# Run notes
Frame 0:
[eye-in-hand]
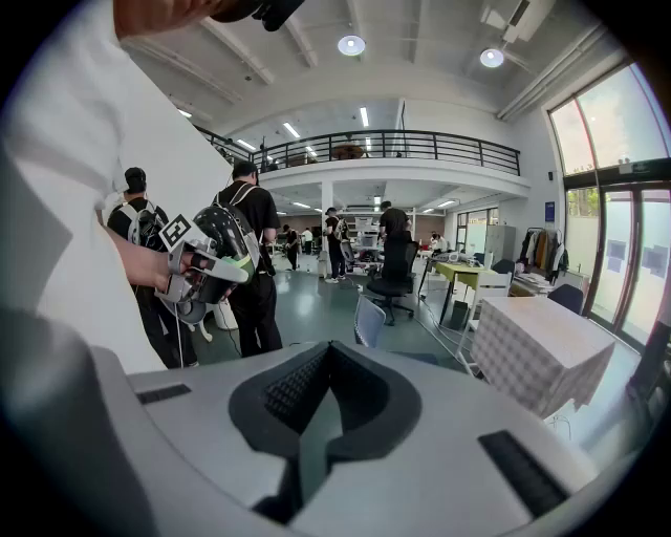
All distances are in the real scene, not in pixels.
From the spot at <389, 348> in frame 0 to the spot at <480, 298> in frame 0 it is 0.97 m.
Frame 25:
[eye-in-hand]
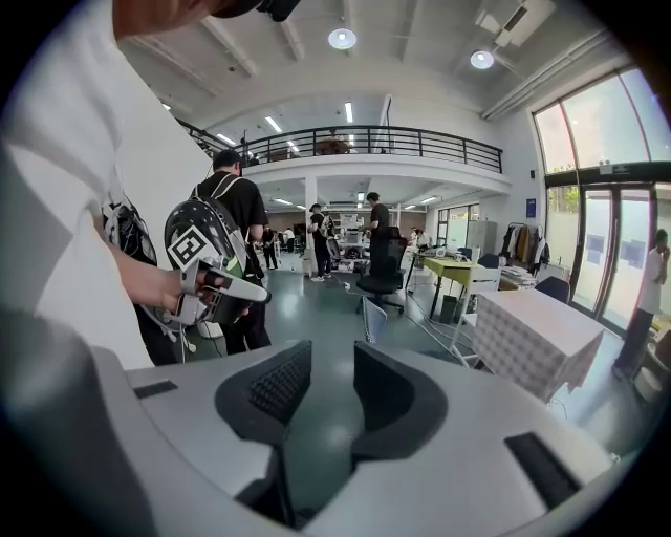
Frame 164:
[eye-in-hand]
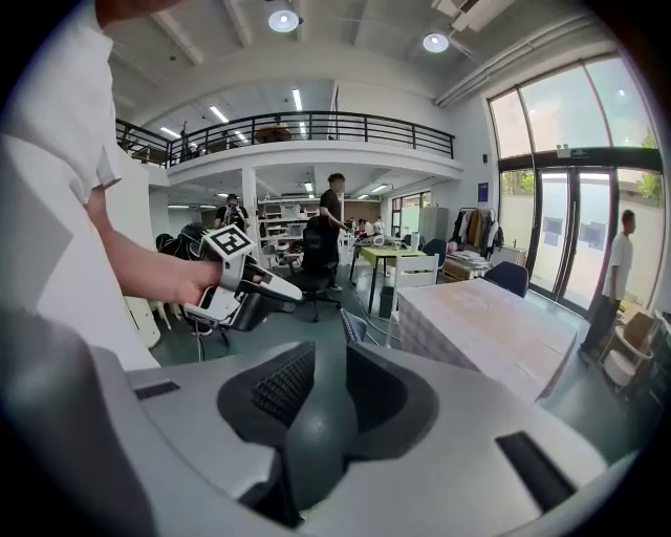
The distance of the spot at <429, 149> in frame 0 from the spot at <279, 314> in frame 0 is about 4.74 m.
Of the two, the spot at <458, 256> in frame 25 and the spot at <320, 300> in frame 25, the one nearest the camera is the spot at <458, 256> in frame 25.
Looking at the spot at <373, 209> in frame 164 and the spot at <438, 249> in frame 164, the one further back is the spot at <373, 209> in frame 164.
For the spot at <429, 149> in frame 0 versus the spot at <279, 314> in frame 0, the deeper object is the spot at <429, 149> in frame 0.
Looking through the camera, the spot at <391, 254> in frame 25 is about 2.10 m away.
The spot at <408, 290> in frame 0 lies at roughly 1.86 m from the camera.
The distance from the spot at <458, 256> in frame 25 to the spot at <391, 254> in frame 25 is 0.93 m.
